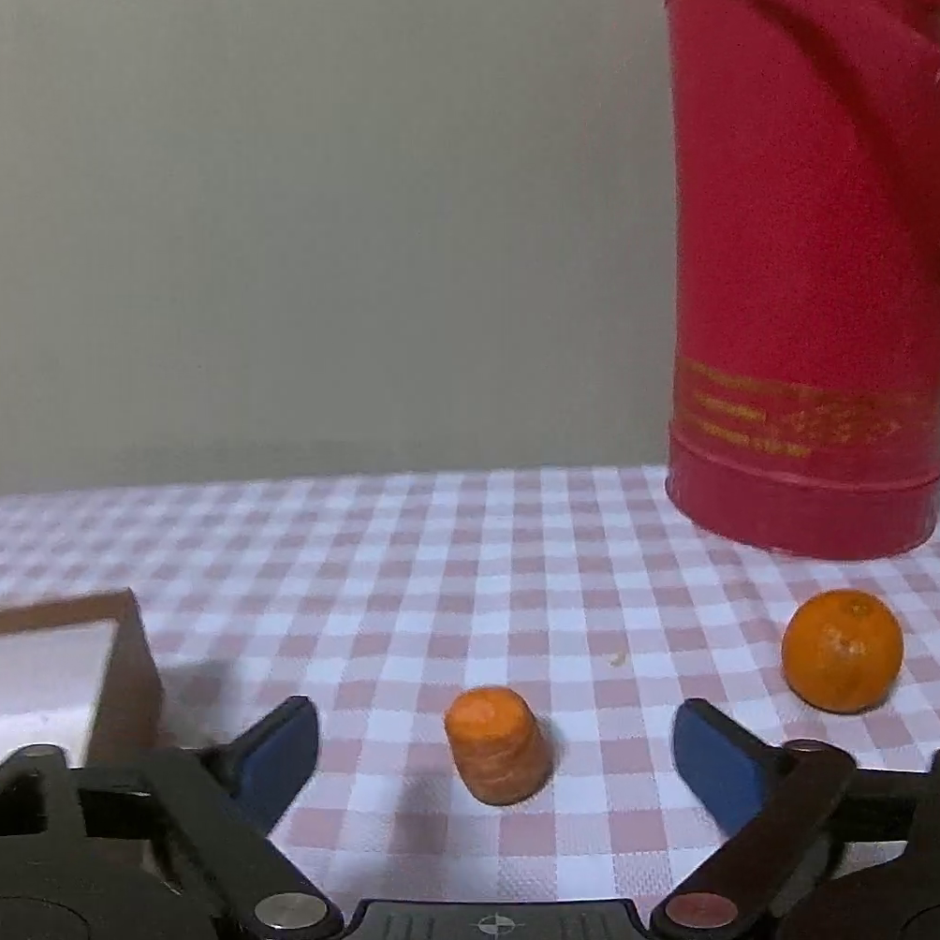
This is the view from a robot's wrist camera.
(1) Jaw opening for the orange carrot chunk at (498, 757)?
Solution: 2.8 cm
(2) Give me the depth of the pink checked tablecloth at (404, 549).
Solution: 33.4 cm
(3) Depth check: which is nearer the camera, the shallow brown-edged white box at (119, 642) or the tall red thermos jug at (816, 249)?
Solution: the shallow brown-edged white box
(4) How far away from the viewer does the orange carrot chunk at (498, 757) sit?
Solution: 18.3 cm
